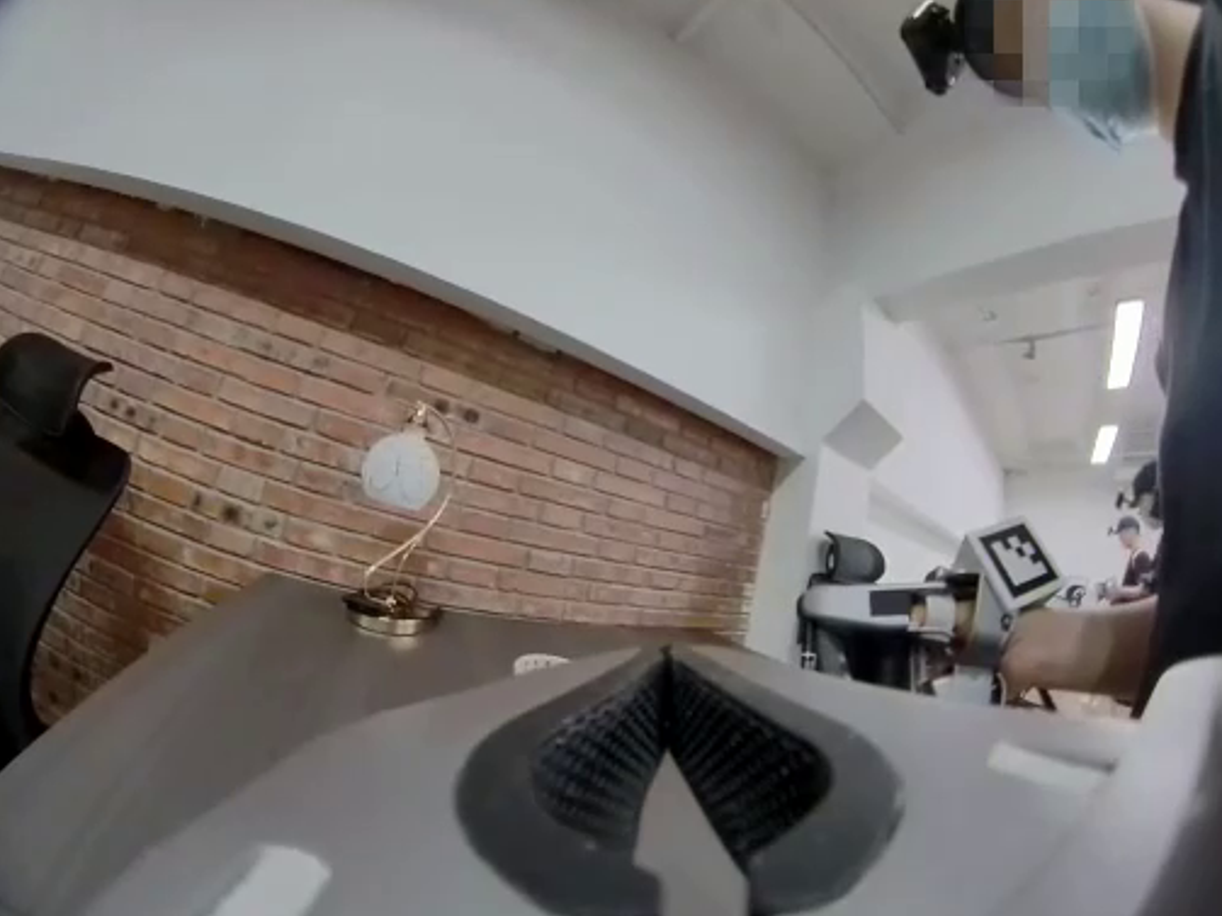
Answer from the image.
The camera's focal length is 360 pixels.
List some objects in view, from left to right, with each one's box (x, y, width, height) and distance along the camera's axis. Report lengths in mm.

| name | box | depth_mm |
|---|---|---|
| gold desk lamp | [343, 401, 116, 236] | 509 |
| small white object | [362, 428, 80, 85] | 514 |

